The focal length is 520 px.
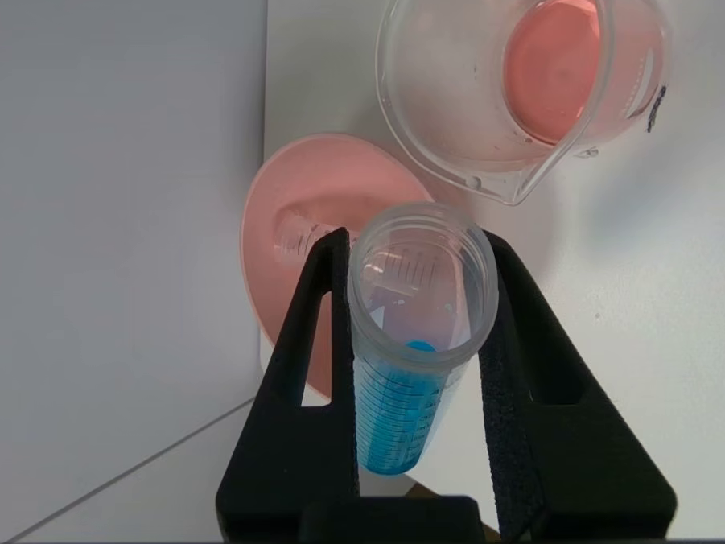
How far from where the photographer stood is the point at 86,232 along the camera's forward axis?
29.9 centimetres

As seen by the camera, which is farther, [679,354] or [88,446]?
[88,446]

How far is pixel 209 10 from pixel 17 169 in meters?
0.146

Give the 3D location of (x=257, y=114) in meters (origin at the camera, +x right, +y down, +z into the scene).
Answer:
(-0.076, -0.114, 0.374)

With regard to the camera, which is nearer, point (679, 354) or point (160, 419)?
point (679, 354)

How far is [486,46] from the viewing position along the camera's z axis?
0.815 ft

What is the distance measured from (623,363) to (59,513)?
361mm

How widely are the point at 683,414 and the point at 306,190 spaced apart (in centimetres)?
23.4

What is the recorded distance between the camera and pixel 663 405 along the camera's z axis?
26.3 centimetres

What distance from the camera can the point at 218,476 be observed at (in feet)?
1.535

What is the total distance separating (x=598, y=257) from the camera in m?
0.263

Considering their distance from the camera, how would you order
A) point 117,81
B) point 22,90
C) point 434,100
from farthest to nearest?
point 117,81, point 22,90, point 434,100

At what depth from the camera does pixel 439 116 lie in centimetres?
22.7

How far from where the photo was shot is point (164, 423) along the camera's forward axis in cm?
39.4

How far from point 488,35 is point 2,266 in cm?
27.2

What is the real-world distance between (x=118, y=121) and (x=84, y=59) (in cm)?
3.6

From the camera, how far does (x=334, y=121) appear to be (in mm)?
340

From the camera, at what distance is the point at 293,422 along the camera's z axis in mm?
78

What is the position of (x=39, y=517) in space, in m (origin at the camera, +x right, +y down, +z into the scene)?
(-0.206, 0.157, 0.332)

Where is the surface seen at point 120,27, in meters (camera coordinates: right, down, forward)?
(-0.130, -0.132, 0.277)

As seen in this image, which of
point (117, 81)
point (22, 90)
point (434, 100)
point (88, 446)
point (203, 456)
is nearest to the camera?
point (434, 100)

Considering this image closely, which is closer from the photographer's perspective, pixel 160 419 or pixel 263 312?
pixel 263 312

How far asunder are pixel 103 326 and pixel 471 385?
0.780 feet
